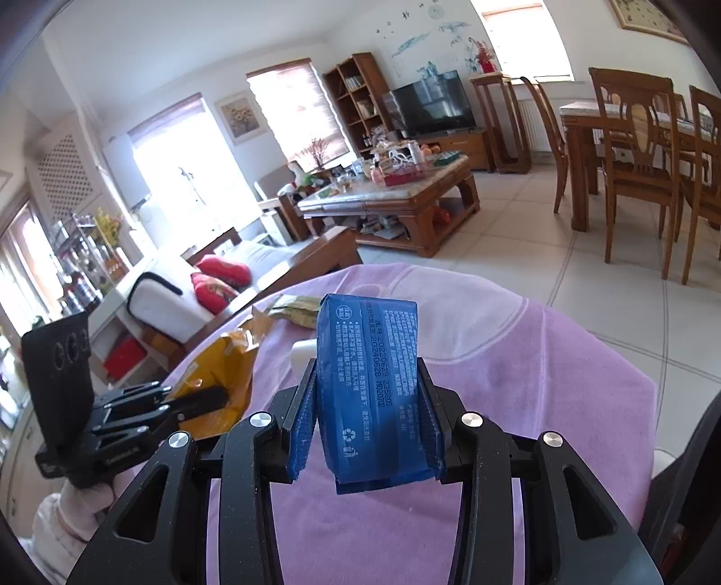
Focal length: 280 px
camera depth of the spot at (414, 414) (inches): 4
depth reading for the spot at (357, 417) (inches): 4
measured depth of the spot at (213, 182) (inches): 115
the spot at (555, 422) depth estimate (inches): 6
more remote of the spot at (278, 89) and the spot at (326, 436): spot at (278, 89)
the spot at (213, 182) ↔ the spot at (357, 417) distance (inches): 147
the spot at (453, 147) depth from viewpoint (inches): 108
